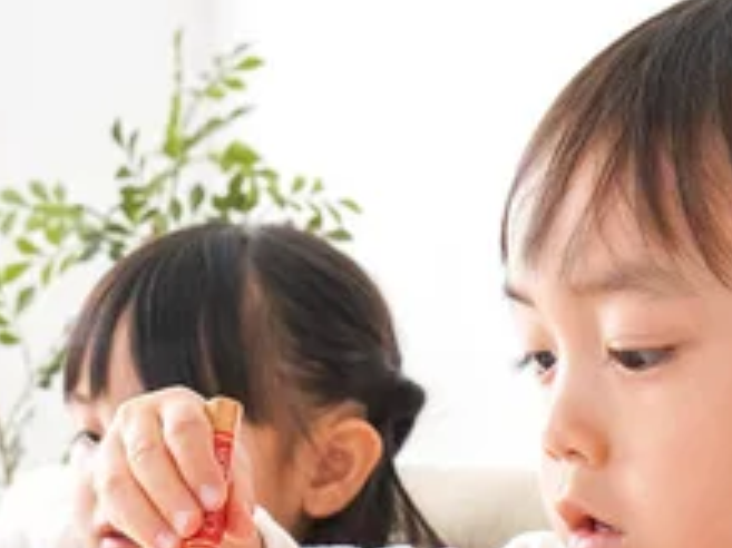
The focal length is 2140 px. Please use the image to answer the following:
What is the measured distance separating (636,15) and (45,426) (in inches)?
55.7

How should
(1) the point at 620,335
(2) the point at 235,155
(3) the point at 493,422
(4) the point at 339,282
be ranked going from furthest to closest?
(3) the point at 493,422 > (2) the point at 235,155 > (4) the point at 339,282 > (1) the point at 620,335

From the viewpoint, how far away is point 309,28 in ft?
12.0

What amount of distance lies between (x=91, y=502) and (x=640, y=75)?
659 mm

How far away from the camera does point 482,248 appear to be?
319 centimetres

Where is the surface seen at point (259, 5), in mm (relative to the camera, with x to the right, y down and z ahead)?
(-188, -474, 3811)

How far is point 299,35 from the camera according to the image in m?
3.68

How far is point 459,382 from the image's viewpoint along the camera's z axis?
10.6 ft

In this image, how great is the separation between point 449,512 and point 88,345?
0.32m

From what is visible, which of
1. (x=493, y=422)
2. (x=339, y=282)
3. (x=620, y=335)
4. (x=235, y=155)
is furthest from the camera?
(x=493, y=422)

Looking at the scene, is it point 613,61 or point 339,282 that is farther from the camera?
point 339,282

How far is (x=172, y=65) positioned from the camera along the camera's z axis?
153 inches

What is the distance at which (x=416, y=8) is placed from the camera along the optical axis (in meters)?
3.39

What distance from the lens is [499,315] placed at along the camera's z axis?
3.13 meters

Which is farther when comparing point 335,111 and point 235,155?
point 335,111

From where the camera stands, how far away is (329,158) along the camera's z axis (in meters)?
3.57

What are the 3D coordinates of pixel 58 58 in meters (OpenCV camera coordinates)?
(-0.54, -0.38, 3.78)

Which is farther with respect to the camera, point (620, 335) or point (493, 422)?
point (493, 422)

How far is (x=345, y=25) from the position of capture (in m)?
3.56

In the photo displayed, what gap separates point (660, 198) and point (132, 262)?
0.83m

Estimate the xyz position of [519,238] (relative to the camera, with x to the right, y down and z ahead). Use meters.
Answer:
(0.07, -0.02, 0.93)

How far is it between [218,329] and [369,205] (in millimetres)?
1868

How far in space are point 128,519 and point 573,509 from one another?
236 mm
